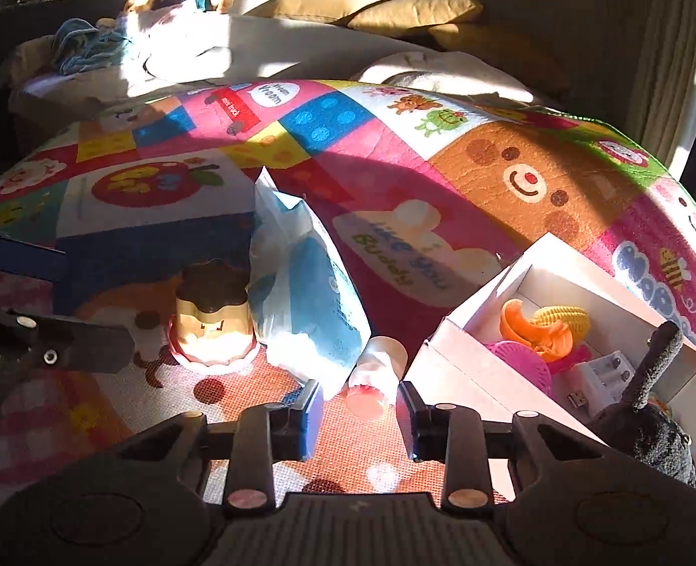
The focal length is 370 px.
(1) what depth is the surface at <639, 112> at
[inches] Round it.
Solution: 25 in or so.
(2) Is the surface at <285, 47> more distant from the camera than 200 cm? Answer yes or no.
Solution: no
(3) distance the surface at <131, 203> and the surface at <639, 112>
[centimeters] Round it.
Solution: Around 100 cm.
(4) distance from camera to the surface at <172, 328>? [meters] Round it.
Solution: 0.18 m from the camera.
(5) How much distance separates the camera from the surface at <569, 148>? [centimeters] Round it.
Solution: About 38 cm from the camera.
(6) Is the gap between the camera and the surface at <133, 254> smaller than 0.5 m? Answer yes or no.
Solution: yes
